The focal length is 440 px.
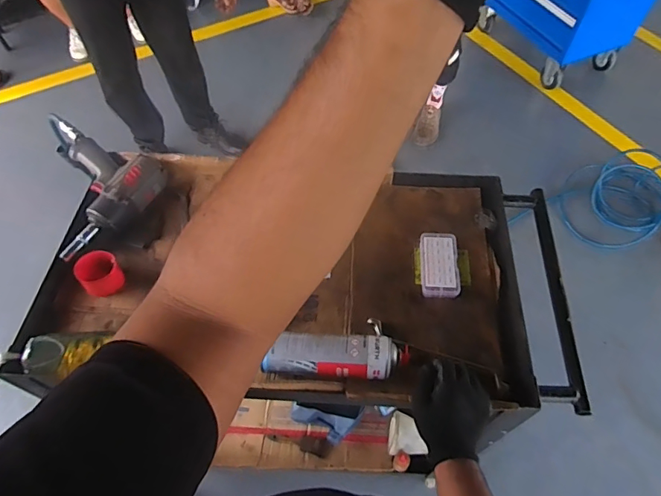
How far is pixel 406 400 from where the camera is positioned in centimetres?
62.8

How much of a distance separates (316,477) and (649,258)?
1.47 meters

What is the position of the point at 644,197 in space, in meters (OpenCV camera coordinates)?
(1.347, -0.213, 1.861)

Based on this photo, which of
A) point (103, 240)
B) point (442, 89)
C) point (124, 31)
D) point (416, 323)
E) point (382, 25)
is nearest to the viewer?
point (382, 25)

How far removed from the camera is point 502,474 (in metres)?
1.58

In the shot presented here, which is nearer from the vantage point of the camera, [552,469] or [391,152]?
[391,152]

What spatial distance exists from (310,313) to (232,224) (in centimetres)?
52.2

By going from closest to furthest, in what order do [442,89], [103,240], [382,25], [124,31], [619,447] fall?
[382,25] < [103,240] < [619,447] < [124,31] < [442,89]

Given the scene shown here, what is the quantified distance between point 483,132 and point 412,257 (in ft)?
5.71

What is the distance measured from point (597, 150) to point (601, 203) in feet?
1.05

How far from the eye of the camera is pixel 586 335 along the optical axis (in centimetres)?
166.1

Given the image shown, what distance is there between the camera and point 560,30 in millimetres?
2231

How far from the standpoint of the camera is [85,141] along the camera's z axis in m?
0.94

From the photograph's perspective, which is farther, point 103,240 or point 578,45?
point 578,45

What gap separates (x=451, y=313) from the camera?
76.5 cm

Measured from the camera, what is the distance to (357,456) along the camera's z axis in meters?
1.35

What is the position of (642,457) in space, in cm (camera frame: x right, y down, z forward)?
(106.7, 71.7, 143.4)

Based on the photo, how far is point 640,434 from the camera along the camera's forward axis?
4.810 feet

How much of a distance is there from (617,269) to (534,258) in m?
1.13

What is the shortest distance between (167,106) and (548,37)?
1946mm

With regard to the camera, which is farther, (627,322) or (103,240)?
(627,322)

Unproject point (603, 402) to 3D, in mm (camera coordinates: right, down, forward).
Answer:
(1005, 569, 1561)

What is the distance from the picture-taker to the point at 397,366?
659 mm
